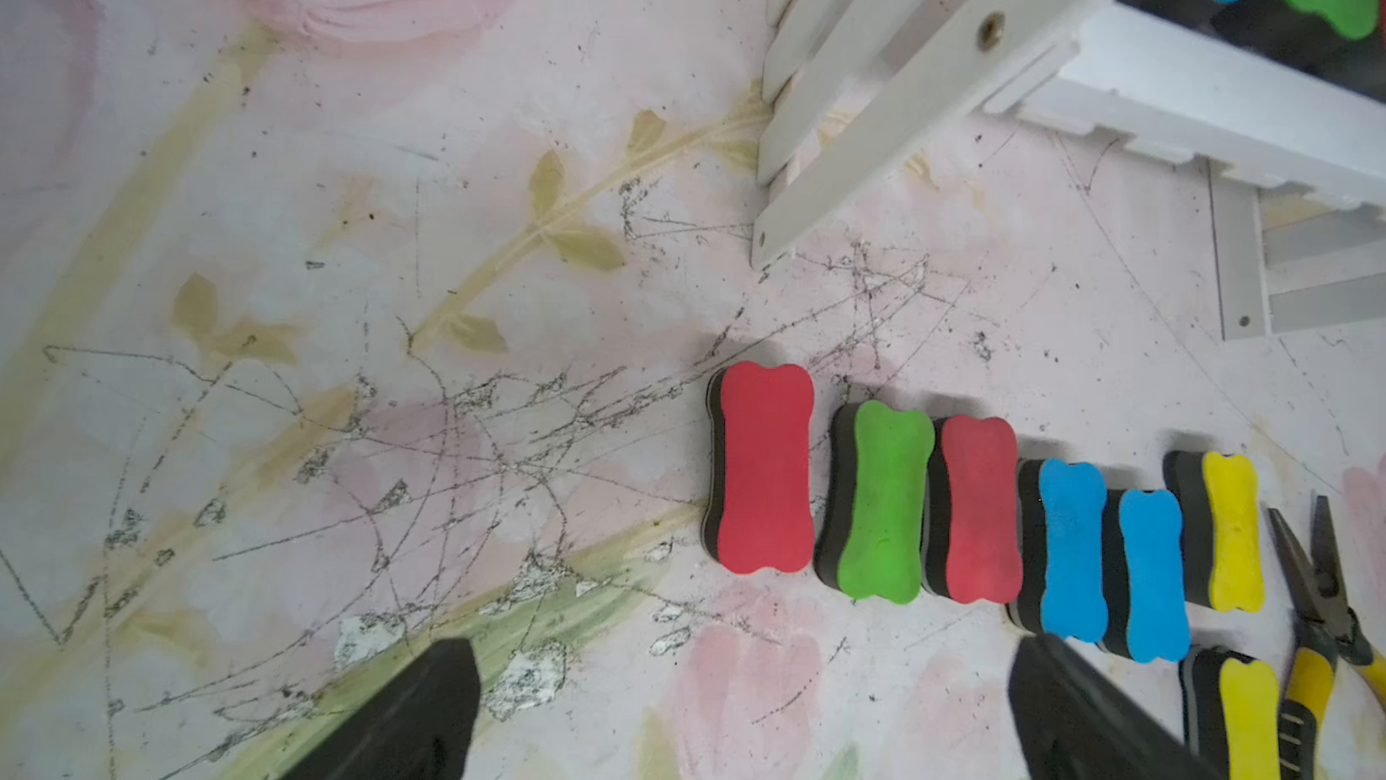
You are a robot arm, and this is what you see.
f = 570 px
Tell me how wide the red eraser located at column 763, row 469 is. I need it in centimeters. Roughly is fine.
I'd put it at 4 cm.
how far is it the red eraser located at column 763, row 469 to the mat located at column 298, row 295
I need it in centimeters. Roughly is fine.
~17 cm
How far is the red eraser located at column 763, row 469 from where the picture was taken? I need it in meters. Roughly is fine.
It's 0.21 m away.
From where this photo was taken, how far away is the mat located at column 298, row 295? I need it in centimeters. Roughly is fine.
I'd estimate 19 cm.
